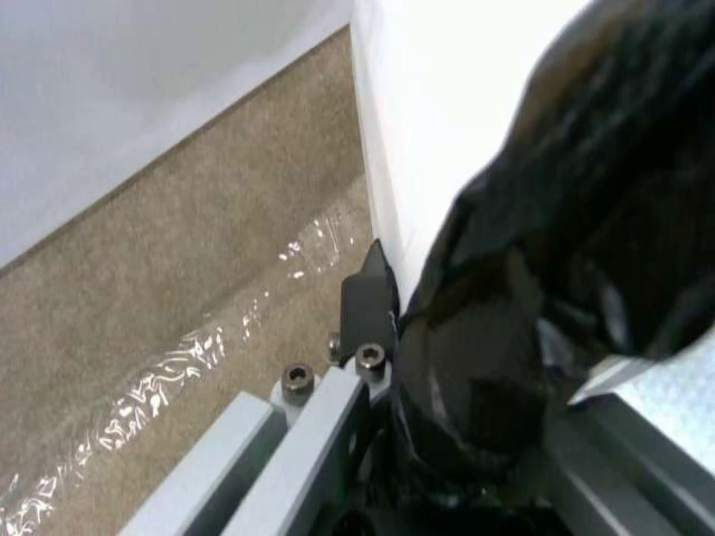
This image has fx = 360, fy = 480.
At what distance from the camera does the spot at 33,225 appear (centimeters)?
33.4 centimeters.

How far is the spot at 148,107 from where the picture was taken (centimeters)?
34.9 centimeters.

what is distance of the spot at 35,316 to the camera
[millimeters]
355 millimeters.

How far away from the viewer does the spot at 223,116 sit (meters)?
0.456 meters.

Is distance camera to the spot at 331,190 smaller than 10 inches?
No.

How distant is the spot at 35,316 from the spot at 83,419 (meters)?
0.094 meters.

